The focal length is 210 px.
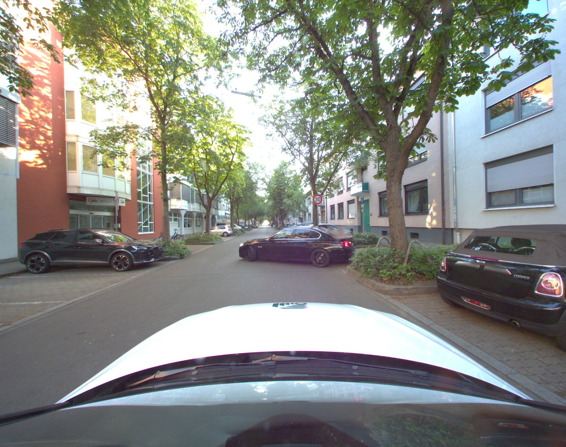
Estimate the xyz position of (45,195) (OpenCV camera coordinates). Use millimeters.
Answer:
(-12132, -1341, 10642)

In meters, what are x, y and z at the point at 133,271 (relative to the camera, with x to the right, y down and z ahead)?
(-5.53, 1.77, 7.64)

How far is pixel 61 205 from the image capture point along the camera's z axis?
37.5 ft

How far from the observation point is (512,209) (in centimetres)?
776

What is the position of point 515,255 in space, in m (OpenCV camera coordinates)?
(2.97, 0.42, 2.76)

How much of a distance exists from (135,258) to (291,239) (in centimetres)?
576

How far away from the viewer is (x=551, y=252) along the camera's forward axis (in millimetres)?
2560

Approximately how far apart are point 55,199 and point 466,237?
17053mm

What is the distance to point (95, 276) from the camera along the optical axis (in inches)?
269

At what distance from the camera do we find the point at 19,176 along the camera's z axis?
26.8 ft

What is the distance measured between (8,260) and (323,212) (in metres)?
32.2

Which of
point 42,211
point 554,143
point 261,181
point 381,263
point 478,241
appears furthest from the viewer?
point 261,181

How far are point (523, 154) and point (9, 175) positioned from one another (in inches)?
742

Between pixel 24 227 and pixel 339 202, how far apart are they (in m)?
24.8

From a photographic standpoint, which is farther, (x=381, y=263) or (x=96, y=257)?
(x=96, y=257)

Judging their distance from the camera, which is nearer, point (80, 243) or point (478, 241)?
point (478, 241)

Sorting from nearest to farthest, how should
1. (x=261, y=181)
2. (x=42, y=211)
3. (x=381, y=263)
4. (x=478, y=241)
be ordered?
(x=478, y=241), (x=381, y=263), (x=42, y=211), (x=261, y=181)

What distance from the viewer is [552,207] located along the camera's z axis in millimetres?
6681

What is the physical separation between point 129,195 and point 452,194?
20.0 m

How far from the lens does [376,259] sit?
16.9 feet

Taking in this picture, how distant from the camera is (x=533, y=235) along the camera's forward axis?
277 centimetres

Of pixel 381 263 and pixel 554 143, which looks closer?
pixel 381 263

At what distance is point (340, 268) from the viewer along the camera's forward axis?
721 centimetres
